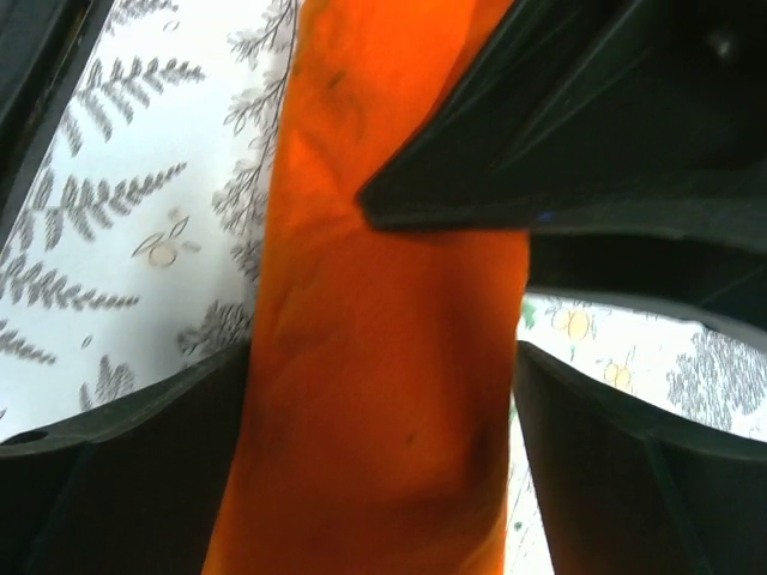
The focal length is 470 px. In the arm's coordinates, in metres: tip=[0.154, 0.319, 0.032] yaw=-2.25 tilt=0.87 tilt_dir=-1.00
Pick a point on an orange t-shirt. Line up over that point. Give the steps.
Orange t-shirt: at (372, 464)
Spot straight below the gripper: (379, 353)
Error right in the image ≈ -0.012 m
Error up in the image ≈ -0.023 m
Image right, in the arm's axes = (cos(yaw), sin(yaw)) = (cos(-2.25), sin(-2.25)) = (-0.628, -0.778)
Image up, in the arm's axes = (-sin(yaw), cos(yaw)) = (0.778, -0.628)
Move = error right × image right + error up × image up = -0.012 × (-0.628, -0.778) + (-0.023) × (0.778, -0.628) = (-0.010, 0.024) m
Goal = tip + move = (0.154, 0.319) + (-0.010, 0.024) = (0.144, 0.343) m
Distance to move = √((-0.010)² + 0.024²) = 0.026 m
Lined up to begin with (within 0.02 m)? 0.026 ≥ 0.02, so no
